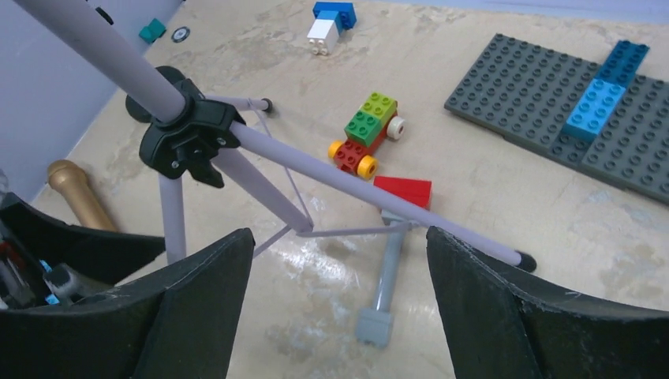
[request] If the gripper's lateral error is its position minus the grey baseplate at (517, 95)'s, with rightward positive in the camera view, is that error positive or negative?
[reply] negative
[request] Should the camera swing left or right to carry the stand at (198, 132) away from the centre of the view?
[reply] right
